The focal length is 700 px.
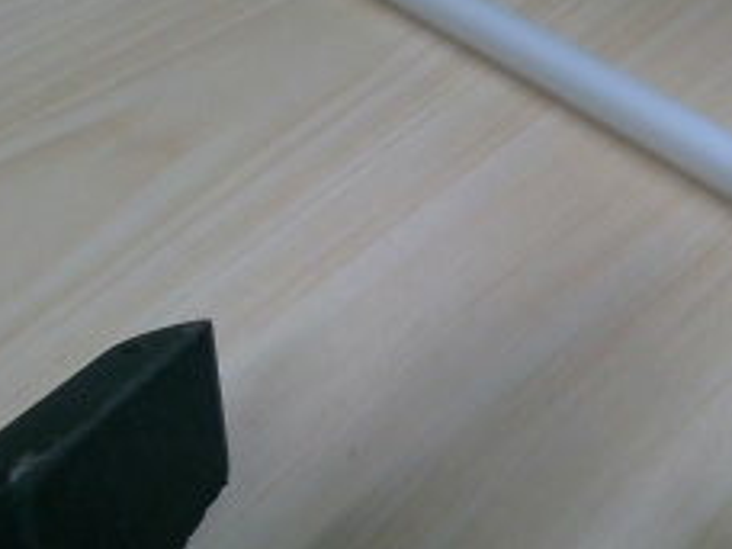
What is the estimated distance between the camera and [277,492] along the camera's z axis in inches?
4.81

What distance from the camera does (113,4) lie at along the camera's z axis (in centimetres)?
19.8

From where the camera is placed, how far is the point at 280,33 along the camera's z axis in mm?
187

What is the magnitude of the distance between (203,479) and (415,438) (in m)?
0.048

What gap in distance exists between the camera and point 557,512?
0.113 metres

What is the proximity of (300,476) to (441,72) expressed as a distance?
0.340ft

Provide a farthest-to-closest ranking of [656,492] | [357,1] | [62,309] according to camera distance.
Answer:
[357,1], [62,309], [656,492]

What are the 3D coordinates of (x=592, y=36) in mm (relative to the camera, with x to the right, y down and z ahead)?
(59, -62, 176)

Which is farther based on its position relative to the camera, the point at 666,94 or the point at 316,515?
the point at 666,94

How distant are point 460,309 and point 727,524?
62mm

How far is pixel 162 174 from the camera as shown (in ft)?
0.540

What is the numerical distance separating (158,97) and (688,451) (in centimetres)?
14.3

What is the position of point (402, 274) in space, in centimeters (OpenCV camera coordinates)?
(0.8, 0.0, 14.3)

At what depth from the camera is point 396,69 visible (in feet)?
0.577

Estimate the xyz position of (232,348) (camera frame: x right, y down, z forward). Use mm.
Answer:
(-25, 14, 139)

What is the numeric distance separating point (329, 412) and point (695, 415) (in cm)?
6.7

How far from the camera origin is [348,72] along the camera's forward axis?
0.580ft

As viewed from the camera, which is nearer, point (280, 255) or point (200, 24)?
point (280, 255)

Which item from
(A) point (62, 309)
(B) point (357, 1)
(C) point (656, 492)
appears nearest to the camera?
(C) point (656, 492)

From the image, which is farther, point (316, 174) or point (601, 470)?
point (316, 174)

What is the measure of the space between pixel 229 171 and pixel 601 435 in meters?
0.098

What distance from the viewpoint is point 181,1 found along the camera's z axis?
0.197 metres

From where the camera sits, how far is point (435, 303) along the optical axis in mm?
138
